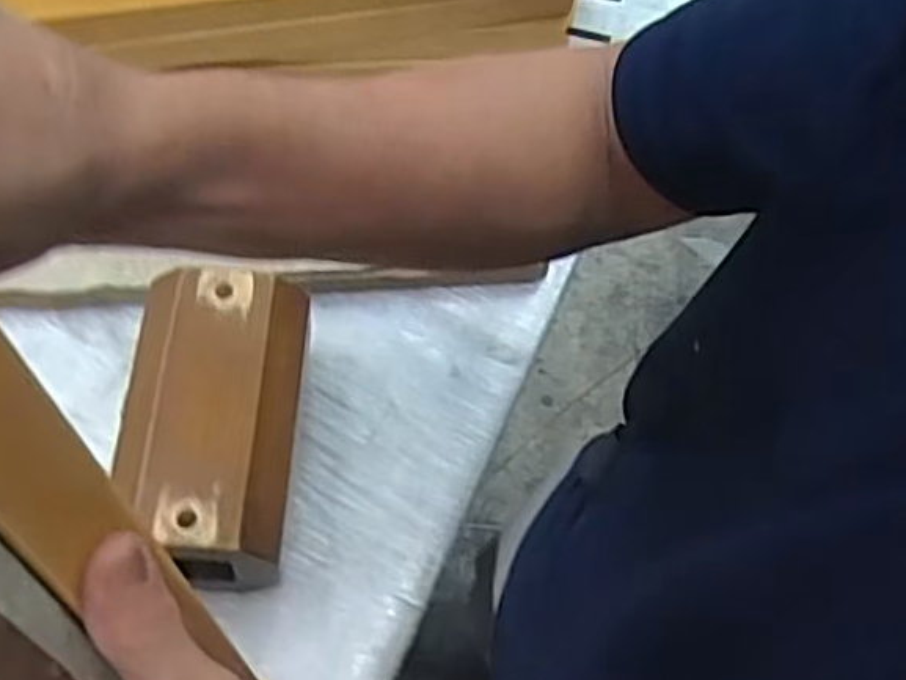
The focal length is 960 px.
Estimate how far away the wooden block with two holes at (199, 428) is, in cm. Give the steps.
Endpoints: (230, 266), (191, 583)
Physical size ≈ 18.8 cm
Size in the image = √((230 − 191)² + (583 − 266)²) = 319 px
Depth = focal length × physical size / size in the image = 960 × 18.8 / 319 = 56.6 cm
